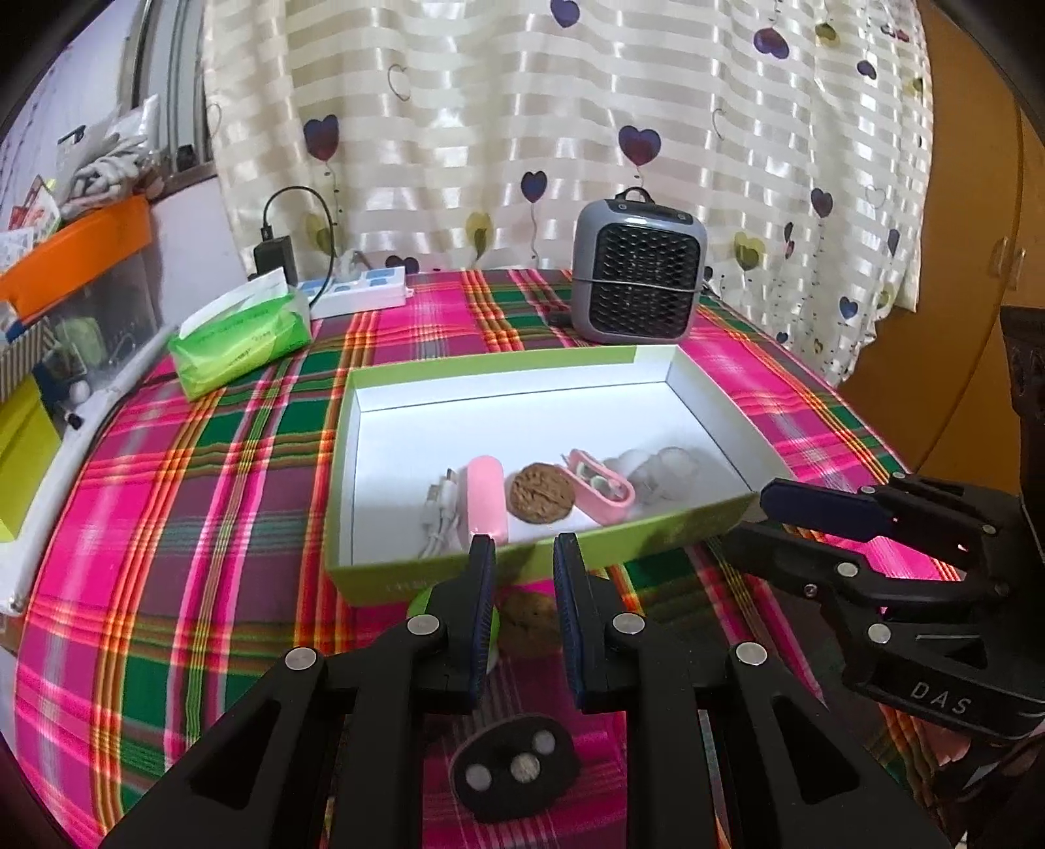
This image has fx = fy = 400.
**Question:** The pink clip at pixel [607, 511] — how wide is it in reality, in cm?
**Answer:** About 2.6 cm across.

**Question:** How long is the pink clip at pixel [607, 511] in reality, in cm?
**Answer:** 3.9 cm.

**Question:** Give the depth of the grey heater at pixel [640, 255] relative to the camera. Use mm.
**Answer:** 298 mm.

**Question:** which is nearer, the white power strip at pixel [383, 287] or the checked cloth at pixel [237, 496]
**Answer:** The checked cloth is in front.

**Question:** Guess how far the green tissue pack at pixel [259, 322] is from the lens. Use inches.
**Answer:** I'd say 11.4 in.

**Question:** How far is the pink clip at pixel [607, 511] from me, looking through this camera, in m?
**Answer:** About 0.195 m.

